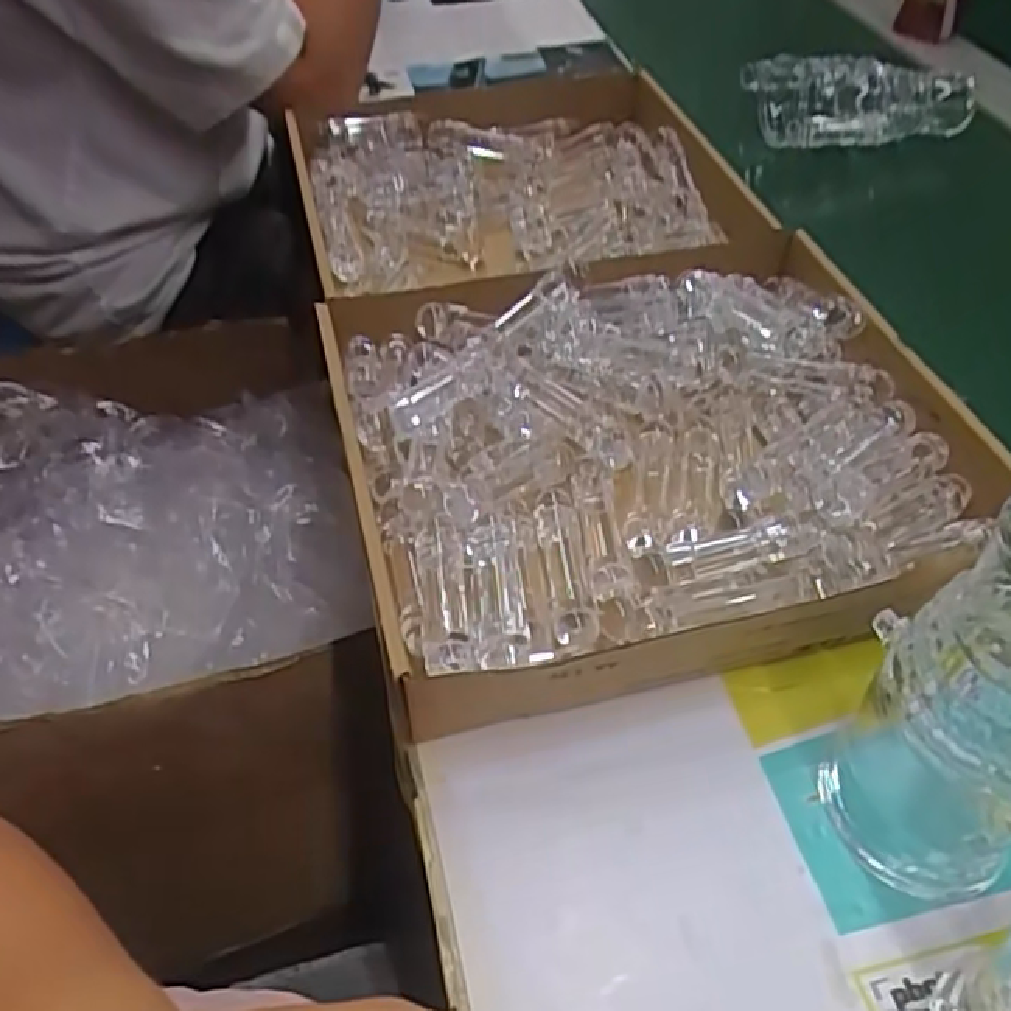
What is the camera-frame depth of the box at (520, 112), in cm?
69.0
